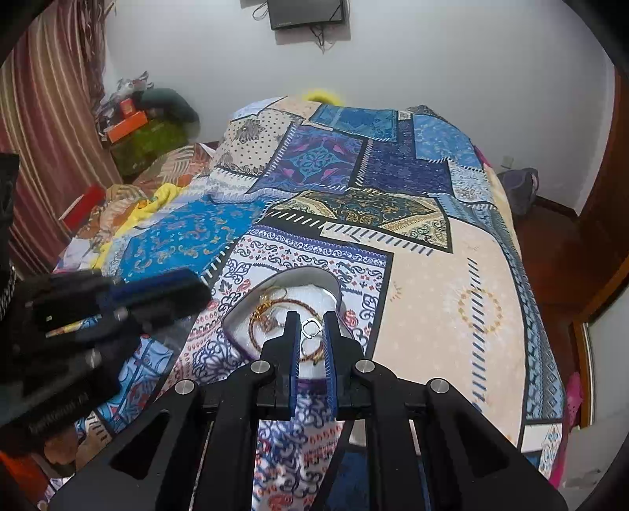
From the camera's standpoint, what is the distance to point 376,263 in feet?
0.80

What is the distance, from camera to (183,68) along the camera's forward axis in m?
1.11

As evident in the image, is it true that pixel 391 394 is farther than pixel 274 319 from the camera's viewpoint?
No

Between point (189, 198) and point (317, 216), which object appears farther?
point (189, 198)

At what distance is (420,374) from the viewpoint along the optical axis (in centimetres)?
16.6

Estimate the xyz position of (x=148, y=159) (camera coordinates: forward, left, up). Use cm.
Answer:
(106.2, 88.3, 55.8)

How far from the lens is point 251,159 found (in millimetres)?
527

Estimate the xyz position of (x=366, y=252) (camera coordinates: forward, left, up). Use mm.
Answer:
(255, -64, 8)

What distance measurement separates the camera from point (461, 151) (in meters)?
0.49

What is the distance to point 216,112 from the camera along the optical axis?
1365mm

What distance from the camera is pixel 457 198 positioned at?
41.1cm

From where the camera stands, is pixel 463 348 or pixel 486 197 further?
pixel 486 197

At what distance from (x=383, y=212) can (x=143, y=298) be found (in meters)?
0.29

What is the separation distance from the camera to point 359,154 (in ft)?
1.69

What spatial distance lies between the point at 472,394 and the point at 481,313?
8.6 cm

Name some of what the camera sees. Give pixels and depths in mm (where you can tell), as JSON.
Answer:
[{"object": "silver ring", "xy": [311, 327]}, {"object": "yellow cloth", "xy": [156, 198], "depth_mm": 574}, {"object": "red-and-gold bracelet", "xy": [274, 314]}]

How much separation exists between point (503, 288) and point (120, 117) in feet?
6.05

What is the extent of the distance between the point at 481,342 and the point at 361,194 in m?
0.30
